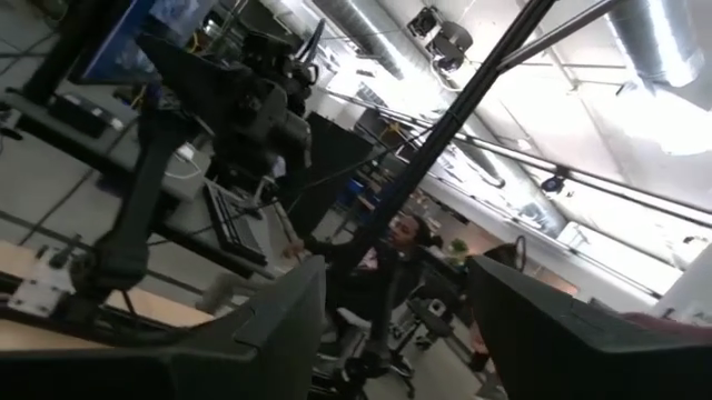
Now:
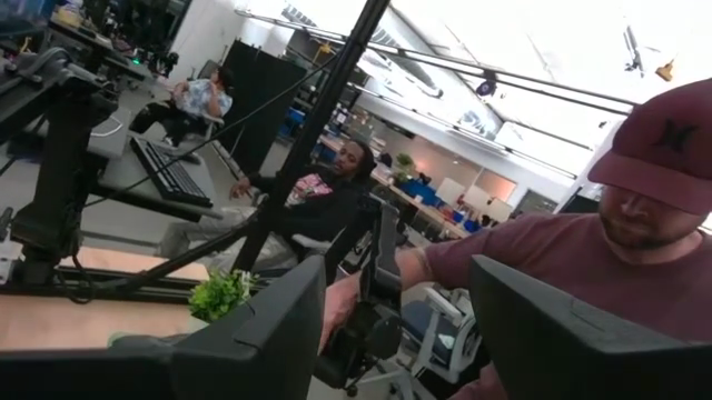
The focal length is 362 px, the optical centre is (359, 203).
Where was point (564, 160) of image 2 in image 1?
[638, 272]
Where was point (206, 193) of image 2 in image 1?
[263, 251]
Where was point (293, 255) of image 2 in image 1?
[333, 328]
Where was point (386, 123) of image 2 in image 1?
[441, 206]
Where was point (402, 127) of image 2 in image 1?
[457, 211]
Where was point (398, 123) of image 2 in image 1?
[454, 208]
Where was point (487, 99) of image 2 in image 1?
[552, 196]
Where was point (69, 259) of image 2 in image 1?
[117, 297]
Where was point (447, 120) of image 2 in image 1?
[507, 211]
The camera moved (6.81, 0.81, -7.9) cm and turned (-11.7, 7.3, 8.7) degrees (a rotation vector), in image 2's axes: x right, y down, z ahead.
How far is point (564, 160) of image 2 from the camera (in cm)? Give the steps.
Match in image 1: (638, 272)
Lens distortion: small
Corrected for the turn = (638, 272) rotated by (11.7, -7.3, -8.7) degrees = (571, 159)
Disparity in x = 571 - 564 = 7 px, too small to triangulate
Depth by eye ~ 506.8 cm
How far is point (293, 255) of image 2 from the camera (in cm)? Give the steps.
Match in image 1: (333, 328)
Lens distortion: small
Corrected for the turn = (333, 328) rotated by (11.7, -7.3, -8.7) degrees = (302, 257)
Disparity in x = 302 - 293 = 9 px, too small to triangulate
Depth by eye ~ 187.6 cm
